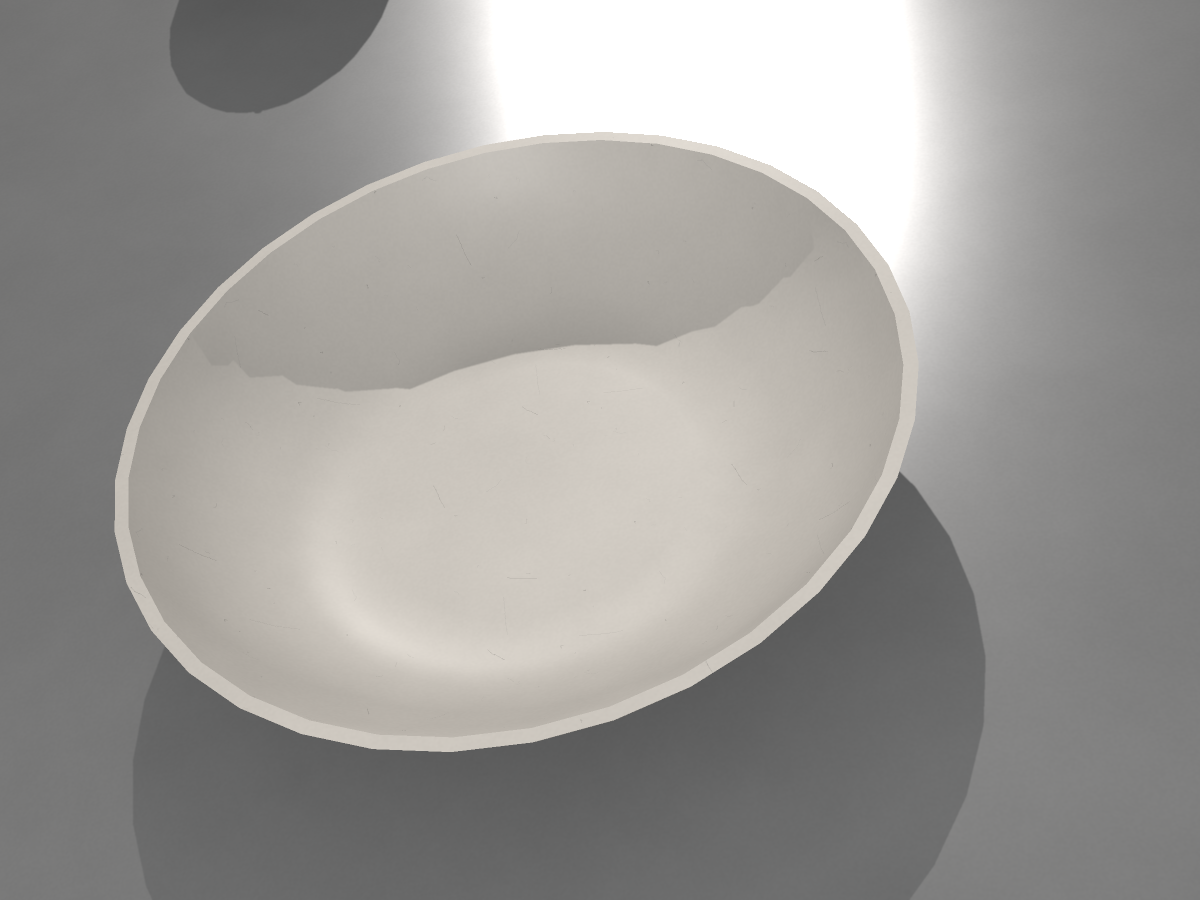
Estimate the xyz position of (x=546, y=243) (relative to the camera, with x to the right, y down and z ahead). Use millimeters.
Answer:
(-13, -49, 424)

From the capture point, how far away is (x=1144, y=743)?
1.058ft

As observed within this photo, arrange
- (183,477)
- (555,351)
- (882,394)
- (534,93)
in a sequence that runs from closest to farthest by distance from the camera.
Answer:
(882,394), (183,477), (555,351), (534,93)

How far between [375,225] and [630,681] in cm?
14.4

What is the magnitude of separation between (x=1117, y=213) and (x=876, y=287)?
7.9 centimetres

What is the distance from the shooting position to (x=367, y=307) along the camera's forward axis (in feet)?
1.38

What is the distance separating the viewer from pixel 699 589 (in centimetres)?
35.8

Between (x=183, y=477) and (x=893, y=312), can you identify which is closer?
(x=893, y=312)

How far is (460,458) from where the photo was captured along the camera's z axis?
15.66 inches

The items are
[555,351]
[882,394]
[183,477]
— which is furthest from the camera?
[555,351]

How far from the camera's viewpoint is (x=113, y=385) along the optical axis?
0.44 meters

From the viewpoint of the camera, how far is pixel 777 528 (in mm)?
359

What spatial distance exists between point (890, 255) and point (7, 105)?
280 mm

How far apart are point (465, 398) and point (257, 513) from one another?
55 millimetres

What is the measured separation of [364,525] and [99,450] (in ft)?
0.27

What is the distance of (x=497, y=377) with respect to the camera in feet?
1.35

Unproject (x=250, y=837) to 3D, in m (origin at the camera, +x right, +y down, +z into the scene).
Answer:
(-0.068, 0.076, 0.348)

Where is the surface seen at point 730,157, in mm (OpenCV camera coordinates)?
(30, -66, 404)

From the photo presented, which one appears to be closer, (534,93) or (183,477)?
(183,477)

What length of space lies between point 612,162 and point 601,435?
69 millimetres

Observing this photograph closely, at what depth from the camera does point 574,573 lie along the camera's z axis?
370 mm

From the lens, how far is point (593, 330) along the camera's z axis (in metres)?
0.42
